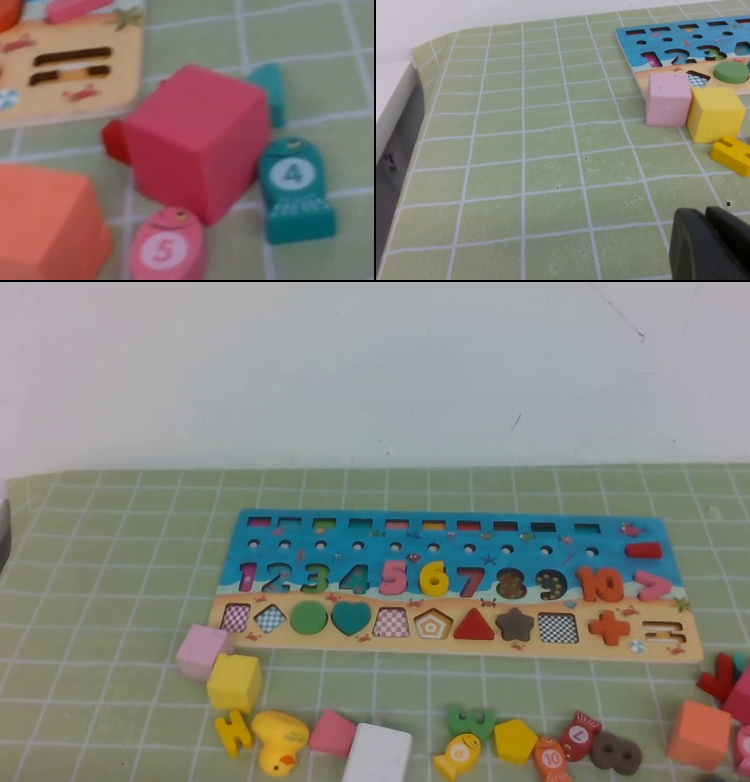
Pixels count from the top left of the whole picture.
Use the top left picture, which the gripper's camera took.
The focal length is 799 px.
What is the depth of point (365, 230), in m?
0.276
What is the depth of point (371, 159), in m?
0.302
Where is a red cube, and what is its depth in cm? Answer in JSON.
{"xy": [198, 141], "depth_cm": 26.3}
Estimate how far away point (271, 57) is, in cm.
35.9
